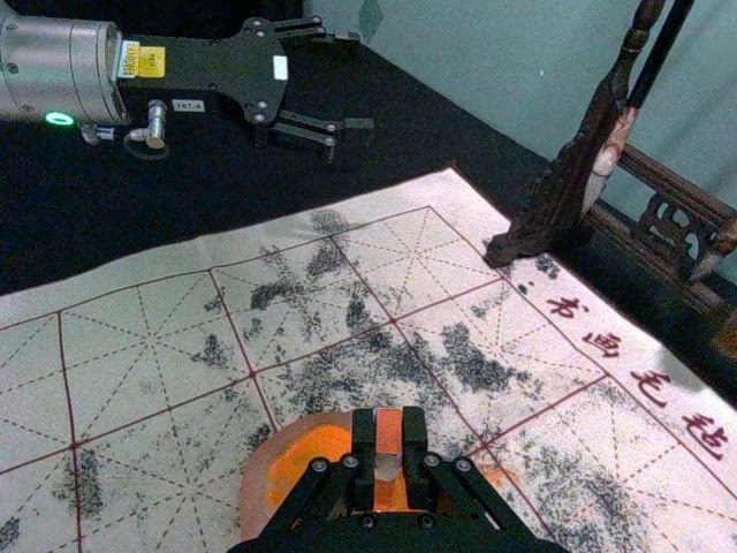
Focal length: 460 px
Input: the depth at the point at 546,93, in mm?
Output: 447
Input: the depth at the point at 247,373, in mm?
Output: 273
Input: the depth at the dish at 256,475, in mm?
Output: 220
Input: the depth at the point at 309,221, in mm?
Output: 379
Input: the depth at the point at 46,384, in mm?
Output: 261
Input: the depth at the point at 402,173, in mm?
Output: 439
